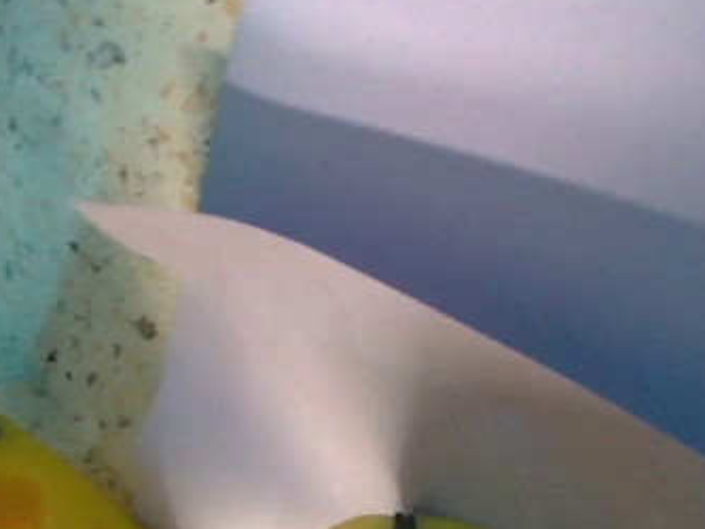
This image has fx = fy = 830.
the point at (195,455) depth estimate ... 114 mm
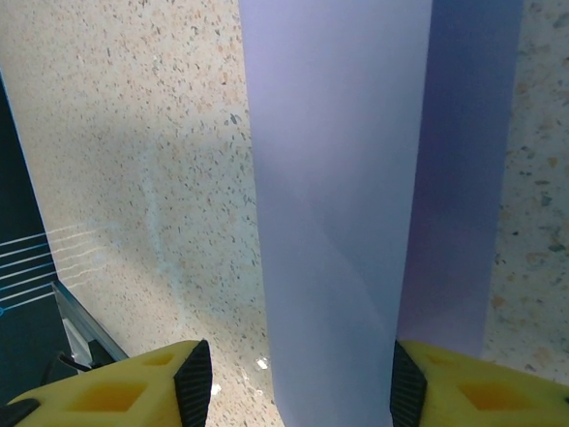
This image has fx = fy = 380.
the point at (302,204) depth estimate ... 135 mm
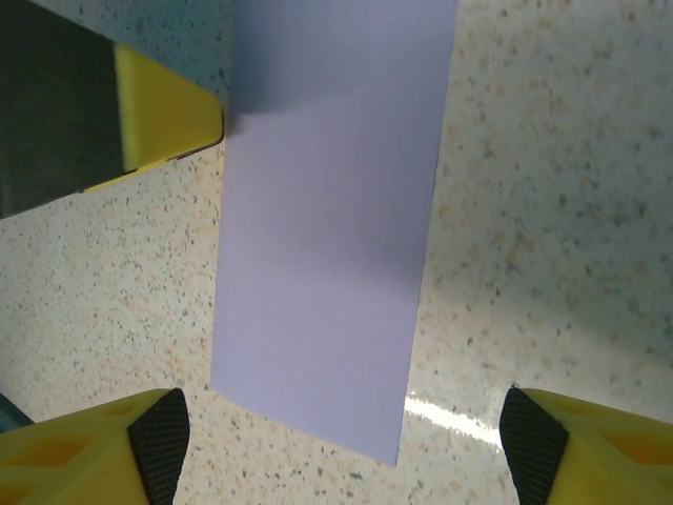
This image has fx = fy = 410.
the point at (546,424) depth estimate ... 74 mm
